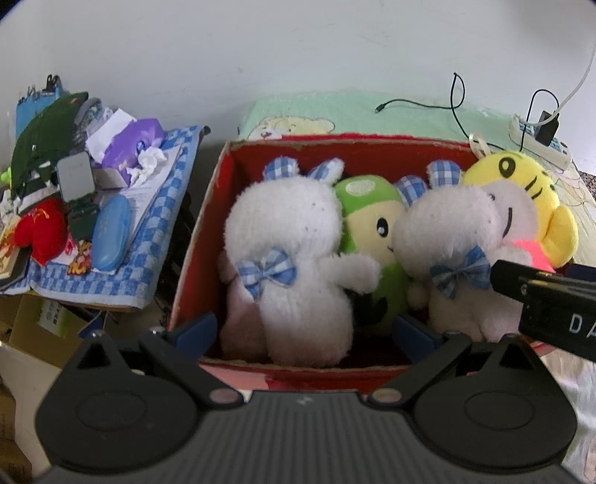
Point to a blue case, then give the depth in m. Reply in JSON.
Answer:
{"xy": [112, 235], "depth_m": 0.317}

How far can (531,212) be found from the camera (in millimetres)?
152

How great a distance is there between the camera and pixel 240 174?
0.827ft

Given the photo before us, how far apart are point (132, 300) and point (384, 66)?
617 mm

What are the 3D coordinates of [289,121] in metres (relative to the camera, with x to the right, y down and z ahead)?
(-0.034, -0.234, 0.476)

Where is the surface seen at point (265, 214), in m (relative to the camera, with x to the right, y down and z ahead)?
(-0.023, -0.018, 0.150)

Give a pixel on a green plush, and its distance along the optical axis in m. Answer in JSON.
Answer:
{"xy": [368, 231], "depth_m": 0.189}

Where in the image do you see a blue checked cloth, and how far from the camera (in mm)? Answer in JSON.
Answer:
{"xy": [160, 209], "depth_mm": 383}

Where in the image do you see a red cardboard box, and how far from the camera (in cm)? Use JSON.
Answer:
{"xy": [201, 238], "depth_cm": 17.4}

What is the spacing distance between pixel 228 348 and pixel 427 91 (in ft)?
2.06

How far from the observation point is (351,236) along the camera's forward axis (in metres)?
0.19

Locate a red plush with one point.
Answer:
[41, 231]

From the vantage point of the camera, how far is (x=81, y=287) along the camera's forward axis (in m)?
0.31

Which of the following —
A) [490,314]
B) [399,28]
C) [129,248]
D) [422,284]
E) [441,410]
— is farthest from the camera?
[399,28]

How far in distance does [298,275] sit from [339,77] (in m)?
0.52

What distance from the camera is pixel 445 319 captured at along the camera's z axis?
15.7 cm

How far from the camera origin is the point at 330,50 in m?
0.45

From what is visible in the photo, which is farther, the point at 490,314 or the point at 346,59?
the point at 346,59

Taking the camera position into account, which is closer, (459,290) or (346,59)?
(459,290)

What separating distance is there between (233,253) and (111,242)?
271mm

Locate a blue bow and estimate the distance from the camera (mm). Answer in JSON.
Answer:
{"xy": [282, 271], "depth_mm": 153}

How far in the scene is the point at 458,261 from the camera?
0.497 feet

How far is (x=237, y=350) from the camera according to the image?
171 mm
